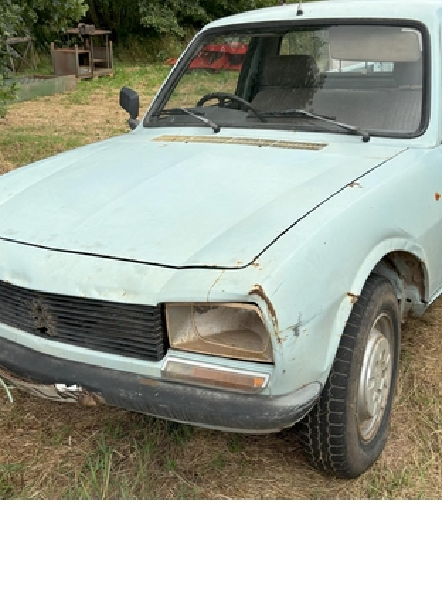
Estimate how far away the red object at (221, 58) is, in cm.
394.9
